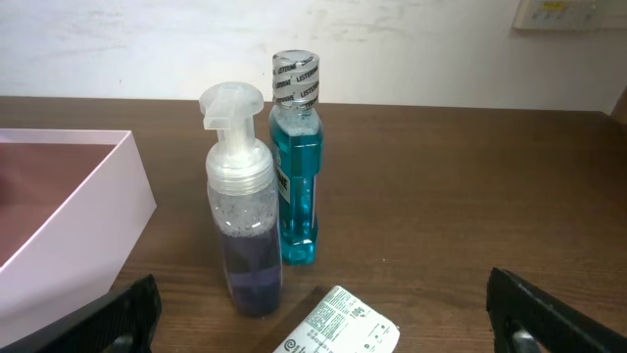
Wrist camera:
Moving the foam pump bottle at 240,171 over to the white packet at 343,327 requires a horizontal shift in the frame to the right.
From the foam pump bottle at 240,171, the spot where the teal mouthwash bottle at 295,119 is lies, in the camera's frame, 1.2 inches right, 1.4 inches up and 1.3 inches forward.
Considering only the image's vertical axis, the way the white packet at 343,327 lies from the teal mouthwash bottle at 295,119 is down.
